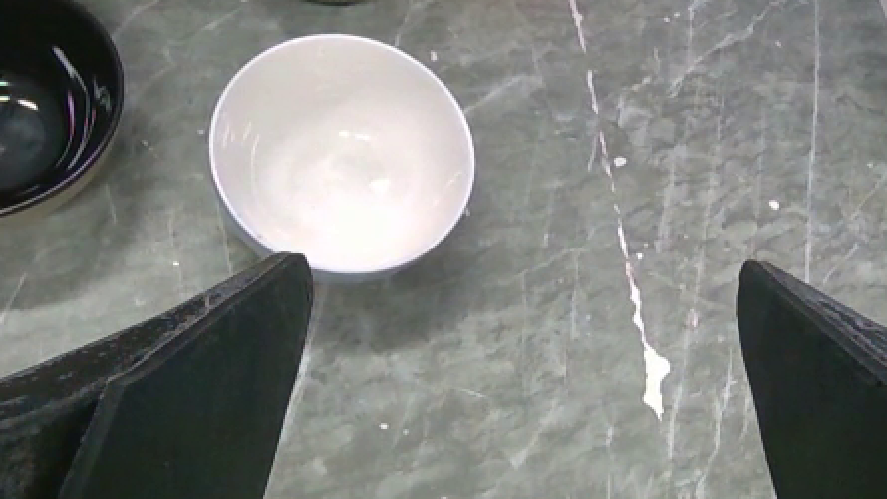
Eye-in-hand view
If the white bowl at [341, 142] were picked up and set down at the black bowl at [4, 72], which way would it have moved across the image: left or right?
left
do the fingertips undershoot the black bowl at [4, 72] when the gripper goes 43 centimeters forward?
no
